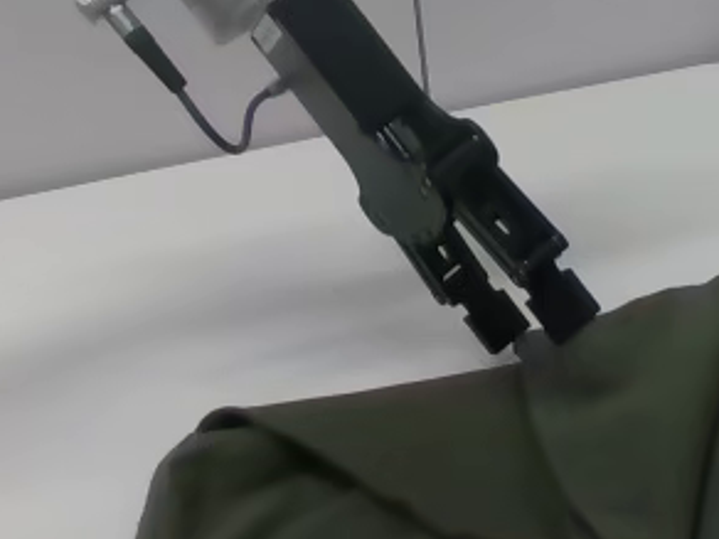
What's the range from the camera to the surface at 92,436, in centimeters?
56.2 centimeters.
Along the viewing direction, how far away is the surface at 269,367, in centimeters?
59.7 centimeters.
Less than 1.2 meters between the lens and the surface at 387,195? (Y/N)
Y.
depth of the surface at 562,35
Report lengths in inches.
34.9 inches.
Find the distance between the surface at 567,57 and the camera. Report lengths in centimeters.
89.4 centimeters.
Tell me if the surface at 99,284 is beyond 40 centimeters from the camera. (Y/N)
Y.
